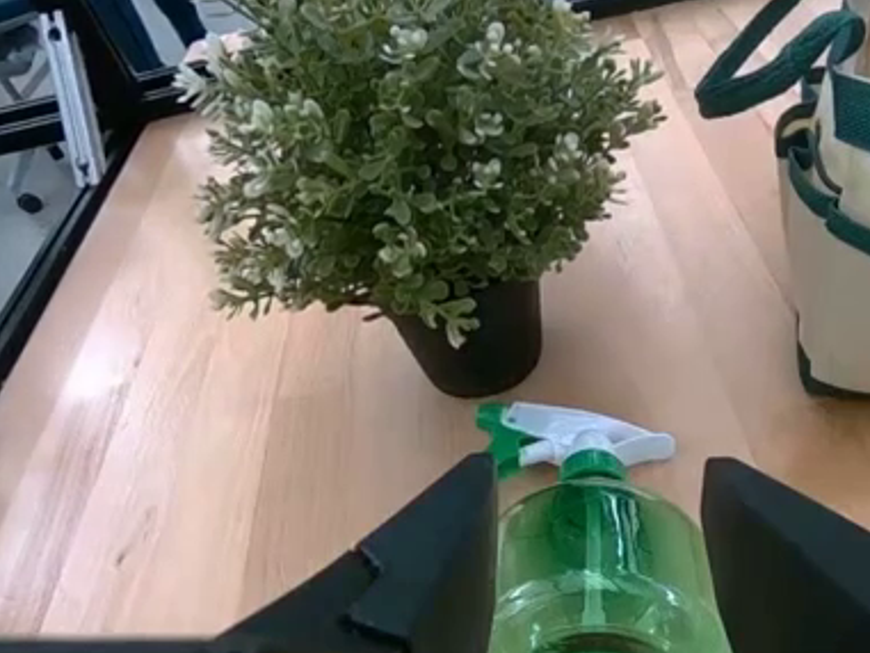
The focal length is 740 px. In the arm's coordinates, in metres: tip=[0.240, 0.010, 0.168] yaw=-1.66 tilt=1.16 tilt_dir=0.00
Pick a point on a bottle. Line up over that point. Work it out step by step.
Bottle: at (601, 619)
Where the gripper would land: below the image
Error right in the image ≈ -0.013 m
Error up in the image ≈ 0.030 m
Image right, in the arm's axes = (cos(yaw), sin(yaw)) = (cos(-1.66), sin(-1.66)) = (-0.089, -0.996)
Image up, in the arm's axes = (-sin(yaw), cos(yaw)) = (0.996, -0.089)
Move = error right * image right + error up * image up = -0.013 * (-0.089, -0.996) + 0.030 * (0.996, -0.089) = (0.031, 0.010) m
New position = tip + move = (0.240, 0.010) + (0.031, 0.010) = (0.271, 0.020) m
Length of the move = sqrt(0.031^2 + 0.010^2) = 0.033 m
Already lined up (within 0.02 m)? 0.033 >= 0.02, so no
